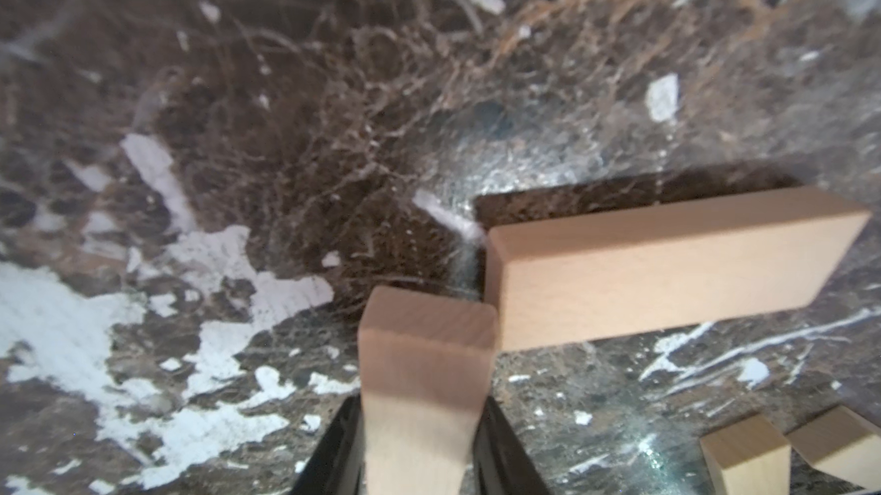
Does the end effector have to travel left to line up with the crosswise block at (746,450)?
no

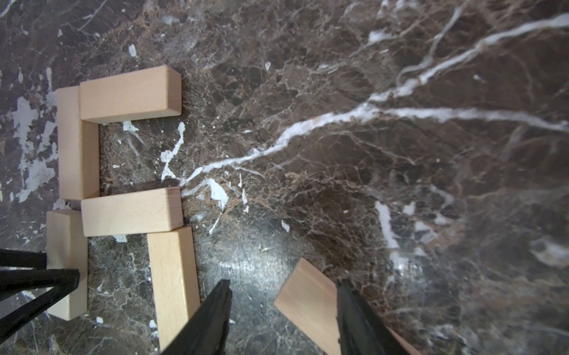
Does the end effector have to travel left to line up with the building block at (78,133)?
yes

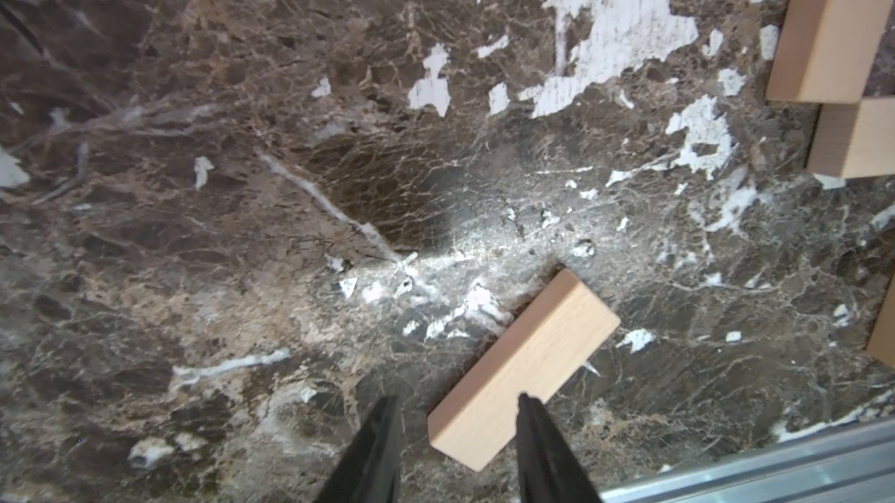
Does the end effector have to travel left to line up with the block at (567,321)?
no

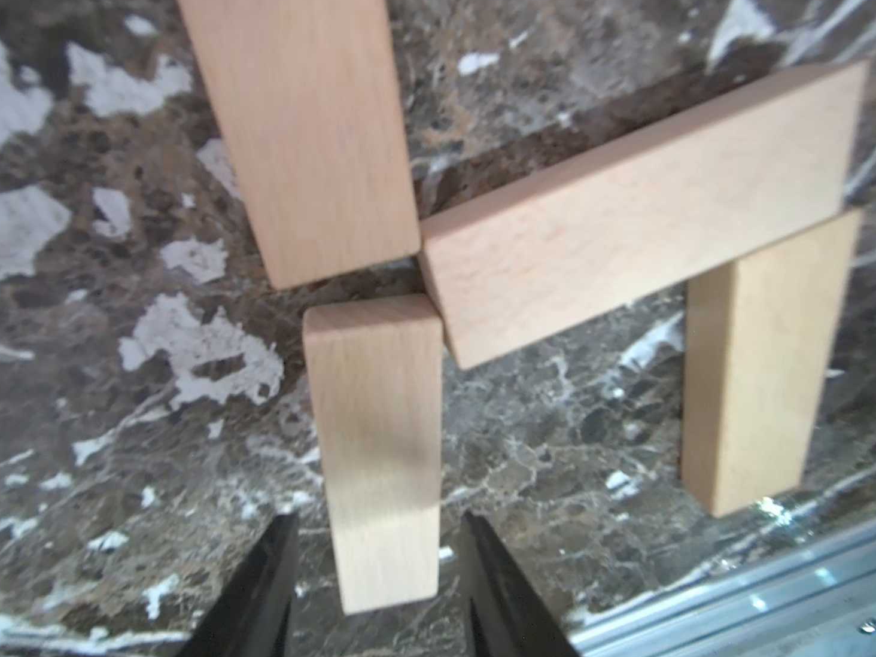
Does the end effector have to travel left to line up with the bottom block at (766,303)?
no

